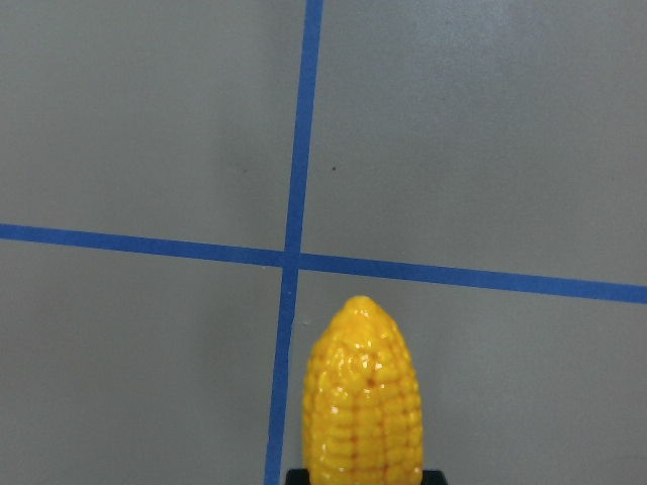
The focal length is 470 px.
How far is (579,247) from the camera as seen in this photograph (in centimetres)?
26.4

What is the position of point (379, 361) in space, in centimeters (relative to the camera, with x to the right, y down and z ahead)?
(1.8, 3.8, 14.7)

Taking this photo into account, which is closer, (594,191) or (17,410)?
(594,191)

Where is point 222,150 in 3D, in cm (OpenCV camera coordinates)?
(-6.2, -5.6, 28.6)

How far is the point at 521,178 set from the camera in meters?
0.265

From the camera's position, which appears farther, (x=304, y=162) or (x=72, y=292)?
(x=72, y=292)

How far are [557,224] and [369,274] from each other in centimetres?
11.0

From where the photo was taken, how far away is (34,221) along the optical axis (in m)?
0.305

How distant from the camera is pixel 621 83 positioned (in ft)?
0.839

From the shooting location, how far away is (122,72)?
291 mm

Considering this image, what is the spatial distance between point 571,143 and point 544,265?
7.0 centimetres

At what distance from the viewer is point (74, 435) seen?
311 mm

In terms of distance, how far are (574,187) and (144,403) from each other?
295 mm

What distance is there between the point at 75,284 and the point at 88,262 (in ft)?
0.058

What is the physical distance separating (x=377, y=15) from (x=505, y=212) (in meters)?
0.136

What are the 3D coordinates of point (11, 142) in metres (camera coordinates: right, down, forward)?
(-0.204, -0.064, 0.304)

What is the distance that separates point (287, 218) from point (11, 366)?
0.215m

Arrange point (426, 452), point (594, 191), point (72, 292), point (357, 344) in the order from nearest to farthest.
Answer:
point (357, 344) → point (594, 191) → point (426, 452) → point (72, 292)

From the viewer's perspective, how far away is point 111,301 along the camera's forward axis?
0.990 ft

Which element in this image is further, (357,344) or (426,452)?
(426,452)

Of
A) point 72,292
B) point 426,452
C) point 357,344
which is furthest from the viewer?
point 72,292

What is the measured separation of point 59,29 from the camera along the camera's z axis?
0.294m

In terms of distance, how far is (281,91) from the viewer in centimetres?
27.9
